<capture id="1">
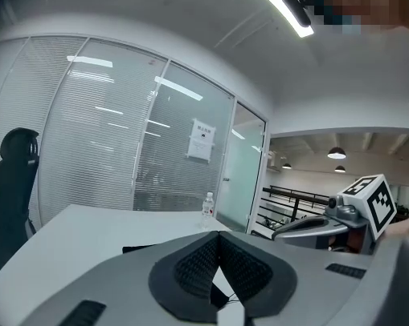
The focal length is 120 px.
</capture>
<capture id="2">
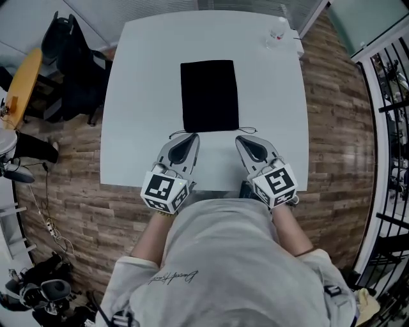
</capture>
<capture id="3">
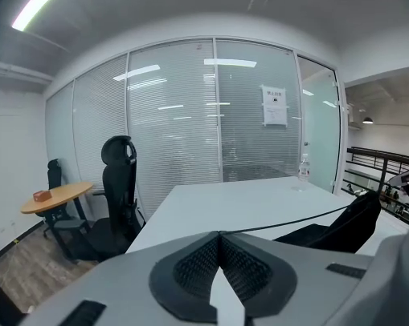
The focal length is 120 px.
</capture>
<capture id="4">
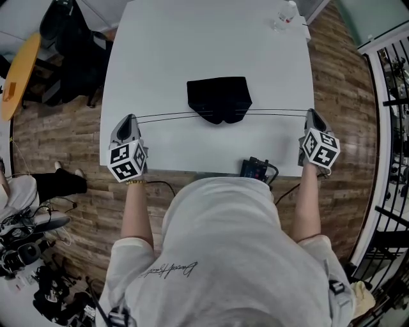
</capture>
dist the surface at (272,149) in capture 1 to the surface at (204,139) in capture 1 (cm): 355
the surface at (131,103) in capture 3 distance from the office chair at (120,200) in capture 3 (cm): 118
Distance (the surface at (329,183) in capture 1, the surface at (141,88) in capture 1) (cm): 483
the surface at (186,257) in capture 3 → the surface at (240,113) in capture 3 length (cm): 142
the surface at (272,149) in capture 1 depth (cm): 407
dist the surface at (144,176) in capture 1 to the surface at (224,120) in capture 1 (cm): 129
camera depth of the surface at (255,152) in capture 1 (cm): 217
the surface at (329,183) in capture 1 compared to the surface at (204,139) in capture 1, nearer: surface at (204,139) in capture 1
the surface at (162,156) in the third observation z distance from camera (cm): 137
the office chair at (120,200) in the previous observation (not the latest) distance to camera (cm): 65
